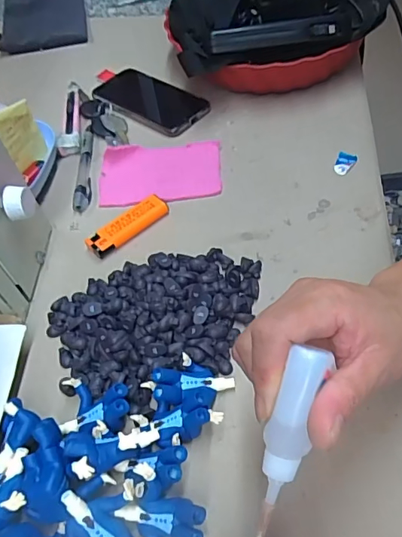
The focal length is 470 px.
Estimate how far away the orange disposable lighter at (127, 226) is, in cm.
42.8
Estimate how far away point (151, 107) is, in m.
0.536
